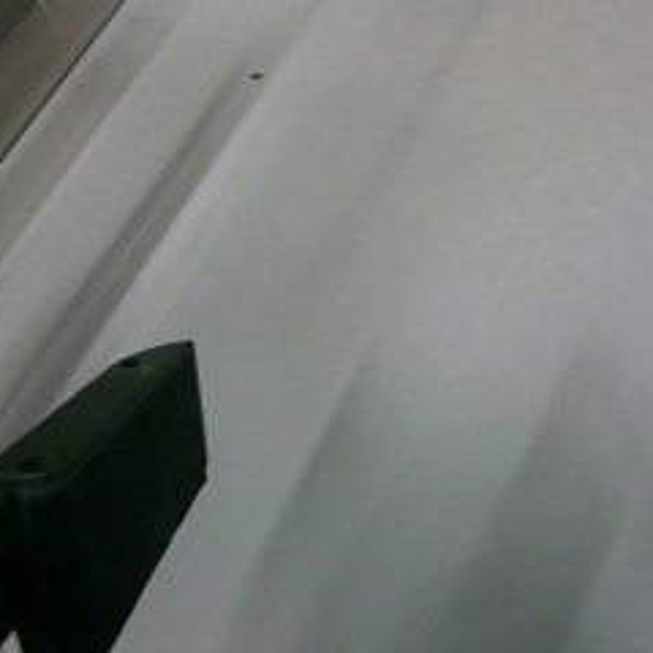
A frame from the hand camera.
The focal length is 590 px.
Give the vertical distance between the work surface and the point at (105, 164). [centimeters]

0.0

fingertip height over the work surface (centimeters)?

2.0

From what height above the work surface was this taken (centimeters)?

13.0

